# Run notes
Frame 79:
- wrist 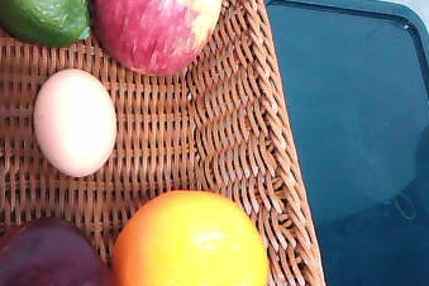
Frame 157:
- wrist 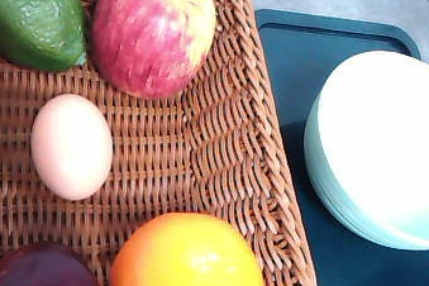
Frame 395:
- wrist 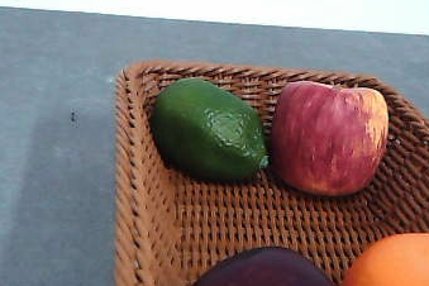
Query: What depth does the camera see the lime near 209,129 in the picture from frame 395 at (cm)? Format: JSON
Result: {"result_cm": 35.0}
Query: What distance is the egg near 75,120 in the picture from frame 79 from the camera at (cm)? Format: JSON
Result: {"result_cm": 29.4}
